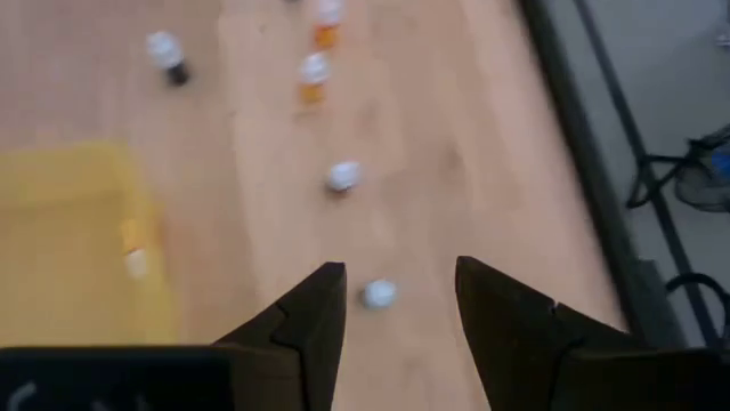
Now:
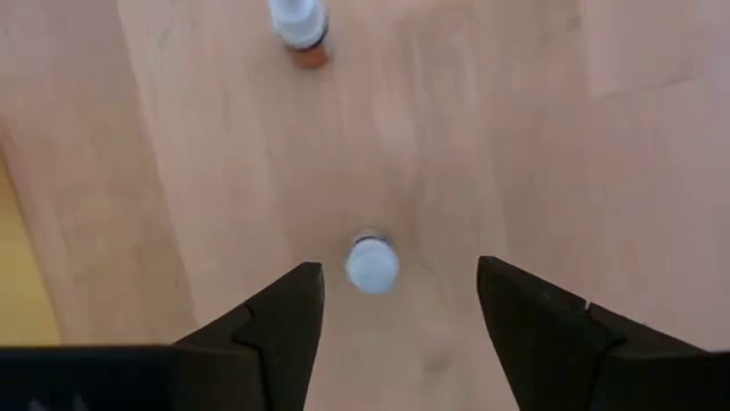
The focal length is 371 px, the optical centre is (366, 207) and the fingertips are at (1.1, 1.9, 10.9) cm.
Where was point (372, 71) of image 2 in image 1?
[367, 202]
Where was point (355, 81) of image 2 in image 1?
[359, 207]
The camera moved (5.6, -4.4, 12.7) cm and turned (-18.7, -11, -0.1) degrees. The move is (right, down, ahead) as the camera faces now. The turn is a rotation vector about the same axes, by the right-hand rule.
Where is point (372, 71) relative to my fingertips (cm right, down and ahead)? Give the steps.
Match in image 1: (367, 202)
Lens distortion: small
Corrected for the turn = (367, 202) rotated by (18.7, 11, 0.1) degrees = (442, 74)
Parallax in x = 442 - 372 = 70 px
Pixels from centre = 442 - 366 = 76 px
Depth = (focal length × move right - pixels from centre × move ahead) / parallax = (371 × 5.6 - 76 × 12.7) / 70 = (2077.6 - 965.2) / 70 = 1112.4 / 70 = 15.9 cm
Right of the camera = (x - centre x) × depth / focal length = (372 - 366) × 15.9 / 371 = 0.3 cm
Down from the camera = (y - centre y) × depth / focal length = (71 - 207) × 15.9 / 371 = -5.8 cm
Offset = (right, down, depth) - fingertips = (0.3, -5.8, 15.9) - (1.1, 1.9, 10.9) = (-0.8, -7.7, 5.0) cm
Between the fingers? no
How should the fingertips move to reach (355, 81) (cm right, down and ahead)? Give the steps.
Match in image 1: (359, 207)
Lens distortion: small
Corrected for the turn = (359, 207) rotated by (18.7, 11, 0.1) degrees = (433, 80)
Parallax in x = 433 - 355 = 78 px
Pixels from centre = 433 - 366 = 67 px
Depth = (focal length × move right - pixels from centre × move ahead) / parallax = (371 × 5.6 - 67 × 12.7) / 78 = (2077.6 - 850.9) / 78 = 1226.7 / 78 = 15.7 cm
Right of the camera = (x - centre x) × depth / focal length = (355 - 366) × 15.7 / 371 = -0.5 cm
Down from the camera = (y - centre y) × depth / focal length = (81 - 207) × 15.7 / 371 = -5.3 cm
Offset = (right, down, depth) - fingertips = (-0.5, -5.3, 15.7) - (1.1, 1.9, 10.9) = (-1.6, -7.2, 4.8) cm
Between the fingers? no
